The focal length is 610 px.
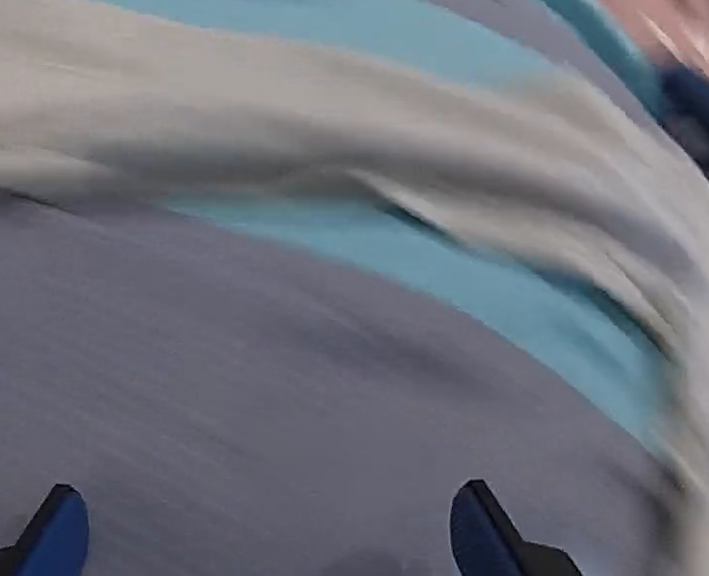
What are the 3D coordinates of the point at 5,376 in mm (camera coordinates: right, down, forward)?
(-79, 19, 121)

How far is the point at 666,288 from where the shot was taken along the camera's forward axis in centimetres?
22.2

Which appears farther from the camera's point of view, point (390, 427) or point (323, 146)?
point (323, 146)

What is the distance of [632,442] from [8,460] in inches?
6.74

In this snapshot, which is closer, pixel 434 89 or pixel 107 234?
pixel 107 234

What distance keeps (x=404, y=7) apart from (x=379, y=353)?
10.11 inches

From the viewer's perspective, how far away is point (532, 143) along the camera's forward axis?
0.224m

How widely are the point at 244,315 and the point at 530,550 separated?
8.9 centimetres

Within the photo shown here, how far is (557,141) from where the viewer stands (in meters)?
0.230

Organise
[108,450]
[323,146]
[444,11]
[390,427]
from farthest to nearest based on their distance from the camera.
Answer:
[444,11] > [323,146] > [390,427] > [108,450]

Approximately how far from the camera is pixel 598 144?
242 millimetres

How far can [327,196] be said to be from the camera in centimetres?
18.9

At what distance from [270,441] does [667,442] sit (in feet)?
0.449

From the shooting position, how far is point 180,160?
0.174 meters

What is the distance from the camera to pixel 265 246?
0.166 m

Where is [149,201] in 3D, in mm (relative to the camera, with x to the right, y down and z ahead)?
(-59, -26, 169)

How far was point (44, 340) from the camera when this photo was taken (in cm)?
13.0

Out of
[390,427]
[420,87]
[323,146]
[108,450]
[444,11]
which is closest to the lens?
[108,450]

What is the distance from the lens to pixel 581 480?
151mm

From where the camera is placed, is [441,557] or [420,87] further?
[420,87]

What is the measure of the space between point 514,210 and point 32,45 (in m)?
0.187

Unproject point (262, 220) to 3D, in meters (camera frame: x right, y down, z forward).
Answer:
(-0.026, -0.020, 0.174)

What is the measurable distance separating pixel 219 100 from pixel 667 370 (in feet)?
0.603
